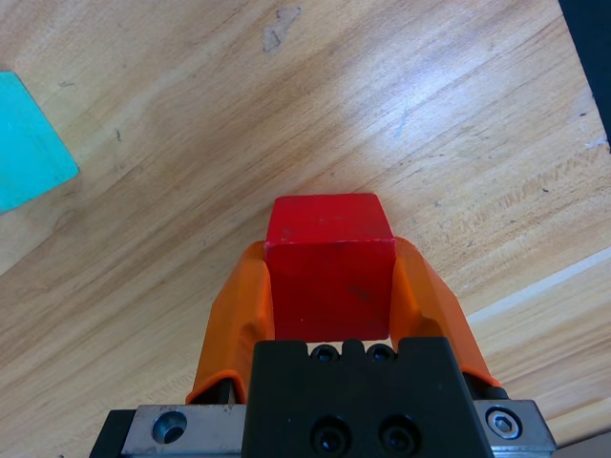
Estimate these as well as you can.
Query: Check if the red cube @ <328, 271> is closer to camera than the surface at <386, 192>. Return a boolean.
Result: true
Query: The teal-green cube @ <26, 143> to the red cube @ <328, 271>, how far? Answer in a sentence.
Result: The straight-line distance between the teal-green cube @ <26, 143> and the red cube @ <328, 271> is 111 mm.
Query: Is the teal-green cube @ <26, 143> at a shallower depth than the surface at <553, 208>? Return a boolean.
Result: true
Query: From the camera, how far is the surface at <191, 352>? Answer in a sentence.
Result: The camera is separated from the surface at <191, 352> by 187 mm.
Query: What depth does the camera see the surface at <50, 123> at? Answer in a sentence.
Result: The surface at <50, 123> sits 139 mm from the camera.
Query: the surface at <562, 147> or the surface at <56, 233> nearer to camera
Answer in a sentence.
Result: Between the surface at <562, 147> and the surface at <56, 233>, the one that comes first in depth is the surface at <562, 147>.
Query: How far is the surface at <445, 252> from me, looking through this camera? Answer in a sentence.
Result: The estimated depth of the surface at <445, 252> from the camera is 159 mm.
